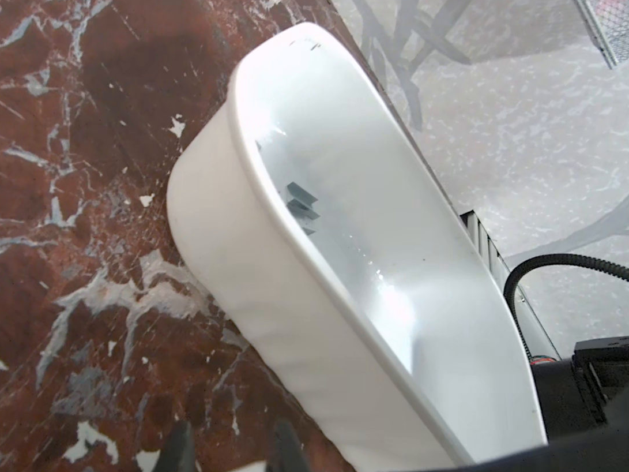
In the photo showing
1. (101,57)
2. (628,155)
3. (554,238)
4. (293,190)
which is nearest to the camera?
(101,57)

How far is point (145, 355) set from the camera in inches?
5.31

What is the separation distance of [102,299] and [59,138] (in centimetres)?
6.2

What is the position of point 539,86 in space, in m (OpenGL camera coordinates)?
(0.284, 0.184, -0.574)

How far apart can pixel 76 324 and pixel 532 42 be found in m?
0.613

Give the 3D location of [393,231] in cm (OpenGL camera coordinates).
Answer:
(5.3, 0.3, -29.7)

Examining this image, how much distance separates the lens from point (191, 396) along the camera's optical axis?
14.5 cm

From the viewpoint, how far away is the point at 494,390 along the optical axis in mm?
269

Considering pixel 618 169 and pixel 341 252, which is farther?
pixel 618 169

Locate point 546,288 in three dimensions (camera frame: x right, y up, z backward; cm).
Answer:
(34.6, -7.4, -69.3)

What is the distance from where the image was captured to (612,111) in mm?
568

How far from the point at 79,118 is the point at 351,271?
194mm

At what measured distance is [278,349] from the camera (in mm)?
164

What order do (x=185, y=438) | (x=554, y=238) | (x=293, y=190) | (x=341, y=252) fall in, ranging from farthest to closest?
(x=554, y=238) > (x=341, y=252) > (x=293, y=190) > (x=185, y=438)

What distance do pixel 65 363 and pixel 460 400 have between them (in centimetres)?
24.3

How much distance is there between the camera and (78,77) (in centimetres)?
15.0

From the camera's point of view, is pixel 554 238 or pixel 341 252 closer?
pixel 341 252

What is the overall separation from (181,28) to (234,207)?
15.3cm

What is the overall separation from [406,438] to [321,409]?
0.035 meters

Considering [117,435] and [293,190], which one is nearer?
[117,435]

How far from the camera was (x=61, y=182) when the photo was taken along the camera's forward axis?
129 millimetres

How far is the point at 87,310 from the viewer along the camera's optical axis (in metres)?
0.122

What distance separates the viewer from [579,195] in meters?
0.624
